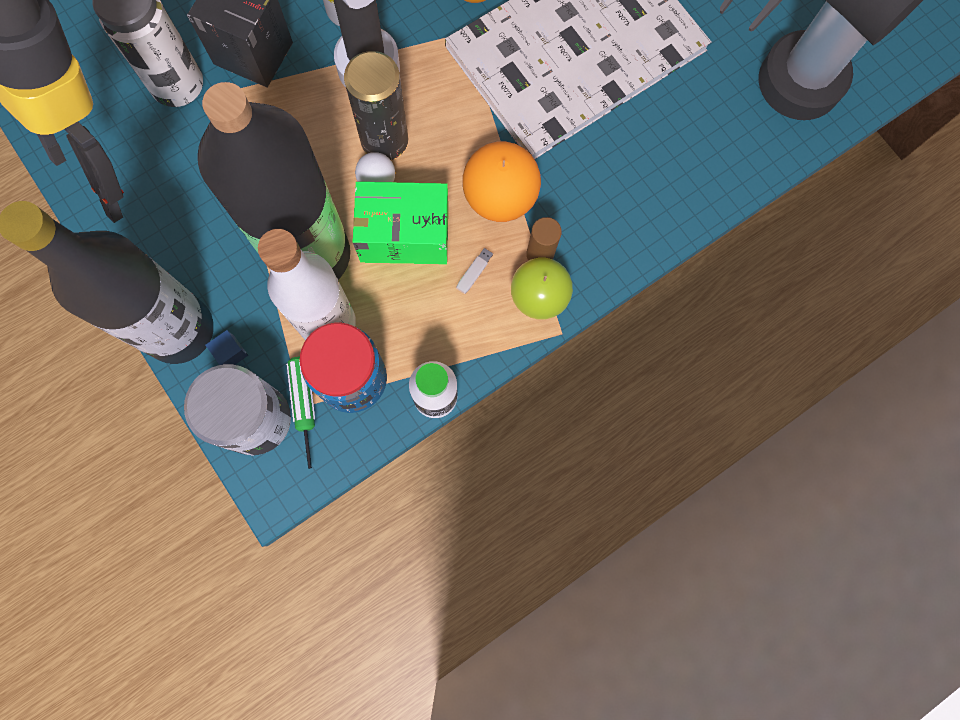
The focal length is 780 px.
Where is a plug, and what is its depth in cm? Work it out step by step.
Pixel: (474, 271)
Opposite edges: (460, 290), (488, 251)
Size in pixels = √((488 - 460)² + (290 - 251)²) = 48 px
True size ≈ 5.3 cm
Depth = focal length · true size / size in pixels = 780 · 5.3 / 48 = 86.1 cm
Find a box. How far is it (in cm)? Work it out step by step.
Pixel: (243, 36)
Opposite edges: (191, 8), (287, 50)
Size in pixels = √((287 - 191)² + (50 - 8)²) = 105 px
True size ≈ 11.0 cm
Depth = focal length · true size / size in pixels = 780 · 11.0 / 105 = 81.7 cm
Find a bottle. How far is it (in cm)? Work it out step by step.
Pixel: (302, 284)
Opposite edges: (271, 298), (331, 268)
Size in pixels = √((331 - 271)² + (298 - 268)²) = 67 px
True size ≈ 5.8 cm
Depth = focal length · true size / size in pixels = 780 · 5.8 / 67 = 67.5 cm
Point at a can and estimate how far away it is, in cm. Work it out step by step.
Pixel: (377, 103)
Opposite edges: (353, 112), (402, 99)
Size in pixels = √((402 - 353)² + (112 - 99)²) = 51 px
True size ≈ 5.0 cm
Depth = focal length · true size / size in pixels = 780 · 5.0 / 51 = 76.5 cm
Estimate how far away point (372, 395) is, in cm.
77.1
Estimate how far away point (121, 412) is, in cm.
143.3
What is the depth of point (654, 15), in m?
0.897
